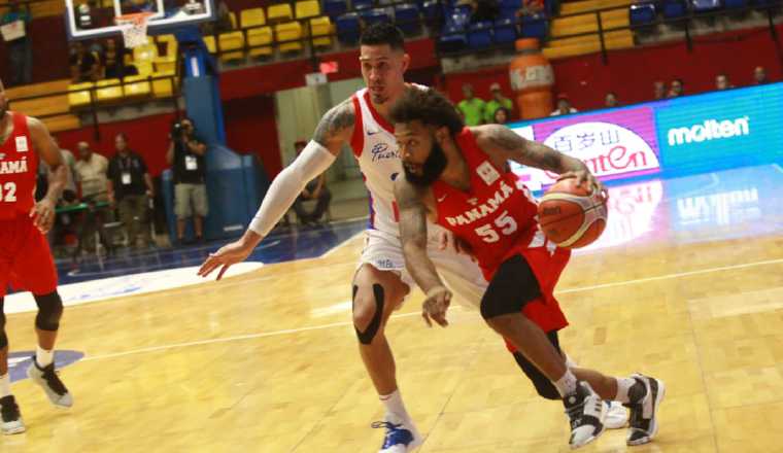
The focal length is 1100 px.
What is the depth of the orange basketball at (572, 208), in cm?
391.8
